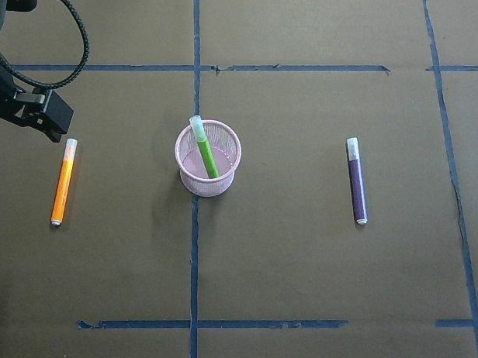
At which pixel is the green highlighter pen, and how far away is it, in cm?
(196, 124), 75.2 cm
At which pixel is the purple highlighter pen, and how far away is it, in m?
(358, 186), 0.818 m
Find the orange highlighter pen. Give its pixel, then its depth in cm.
(70, 149), 84.1 cm
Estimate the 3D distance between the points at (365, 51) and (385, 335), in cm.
44.6
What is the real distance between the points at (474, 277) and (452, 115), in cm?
25.0
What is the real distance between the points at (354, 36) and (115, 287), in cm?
56.5
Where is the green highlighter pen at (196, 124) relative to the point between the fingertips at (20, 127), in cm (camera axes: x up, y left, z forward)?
0.6, -20.0, 12.7
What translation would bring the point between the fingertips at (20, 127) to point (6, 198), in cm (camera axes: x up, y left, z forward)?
-10.6, 8.8, 19.3
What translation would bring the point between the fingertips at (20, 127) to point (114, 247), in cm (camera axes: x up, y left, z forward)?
-17.4, -7.9, 16.8
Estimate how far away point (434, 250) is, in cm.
79.4
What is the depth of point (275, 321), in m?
0.760
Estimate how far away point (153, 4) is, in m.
0.941
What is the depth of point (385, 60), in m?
0.905
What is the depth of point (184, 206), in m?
0.818
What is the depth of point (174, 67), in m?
0.898
